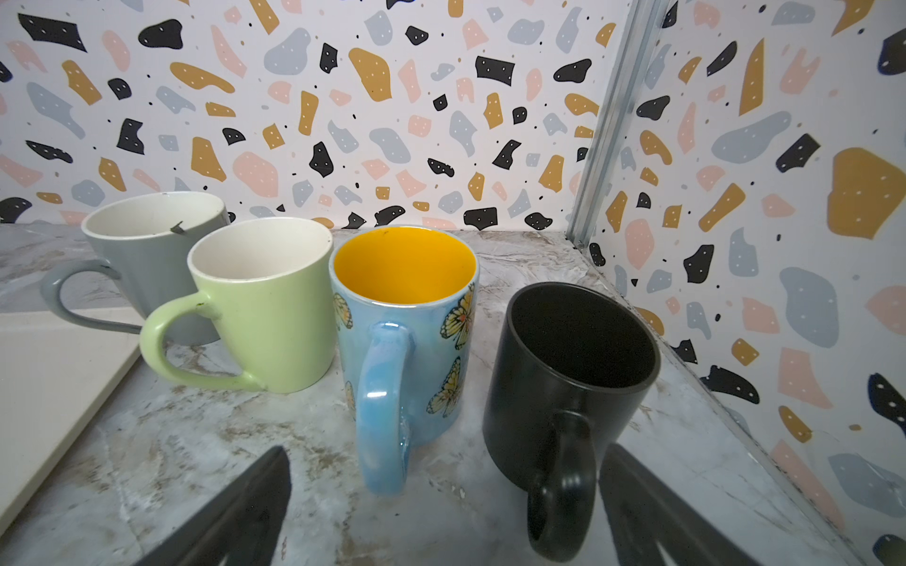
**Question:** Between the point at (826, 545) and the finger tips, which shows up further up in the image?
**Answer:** The finger tips

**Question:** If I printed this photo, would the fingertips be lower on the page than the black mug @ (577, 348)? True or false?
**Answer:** True

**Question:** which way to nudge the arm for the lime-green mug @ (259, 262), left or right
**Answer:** left

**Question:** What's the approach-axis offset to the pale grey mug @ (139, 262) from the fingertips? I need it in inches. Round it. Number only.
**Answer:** 5

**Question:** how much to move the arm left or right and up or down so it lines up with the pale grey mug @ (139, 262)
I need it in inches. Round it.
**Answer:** left 8, up 0

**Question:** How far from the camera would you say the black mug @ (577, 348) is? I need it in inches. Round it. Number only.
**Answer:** 9

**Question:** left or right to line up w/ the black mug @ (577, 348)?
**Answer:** right

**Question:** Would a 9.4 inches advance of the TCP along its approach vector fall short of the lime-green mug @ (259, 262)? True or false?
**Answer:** False

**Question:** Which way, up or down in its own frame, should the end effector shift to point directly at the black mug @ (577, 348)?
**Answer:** down

